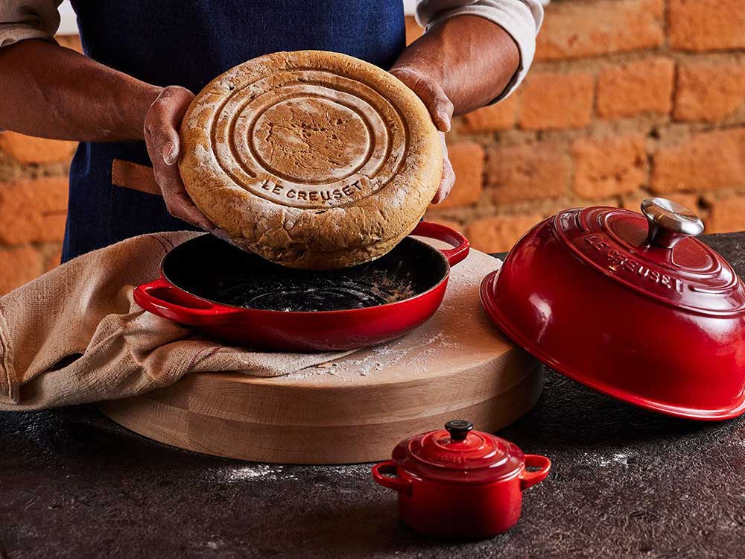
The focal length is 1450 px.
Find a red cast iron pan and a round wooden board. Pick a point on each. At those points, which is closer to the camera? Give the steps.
Red cast iron pan: at (302, 294), depth ≈ 145.1 cm
Round wooden board: at (353, 393), depth ≈ 128.8 cm
Comparison: 128.8 < 145.1
Closer to the camera: round wooden board
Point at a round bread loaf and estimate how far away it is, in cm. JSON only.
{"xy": [311, 158], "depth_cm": 137.4}
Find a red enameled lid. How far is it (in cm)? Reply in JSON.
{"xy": [458, 455], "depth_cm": 117.2}
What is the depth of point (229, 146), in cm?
137.0
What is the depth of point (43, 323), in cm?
142.2
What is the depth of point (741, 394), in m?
1.353
